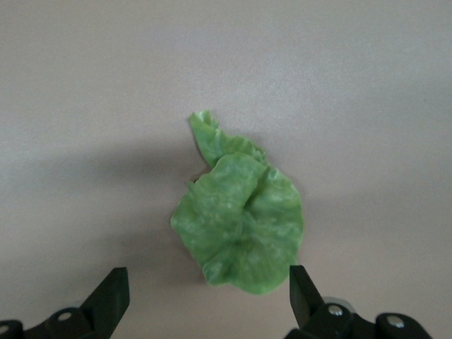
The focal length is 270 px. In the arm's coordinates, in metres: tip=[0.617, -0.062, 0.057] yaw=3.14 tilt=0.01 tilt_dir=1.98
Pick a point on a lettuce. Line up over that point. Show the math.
Lettuce: at (240, 225)
Spot straight below the gripper: (212, 243)
Offset right in the picture ≈ 0.022 m
Offset up in the picture ≈ 0.014 m
Picture right, in the arm's axes = (cos(yaw), sin(yaw)) = (cos(3.14), sin(3.14)) = (-1.000, 0.002)
Picture up, in the arm's axes = (-sin(yaw), cos(yaw)) = (-0.002, -1.000)
Move = offset right · picture right + offset up · picture up = 0.022 · (-1.000, 0.002) + 0.014 · (-0.002, -1.000) = (-0.022, -0.014) m
Target = tip + move = (0.617, -0.062) + (-0.022, -0.014) = (0.595, -0.076) m
Distance to move = √((-0.022)² + (-0.014)²) = 0.026 m
Lined up before the move (within 0.02 m)? 0.026 ≥ 0.02, so no
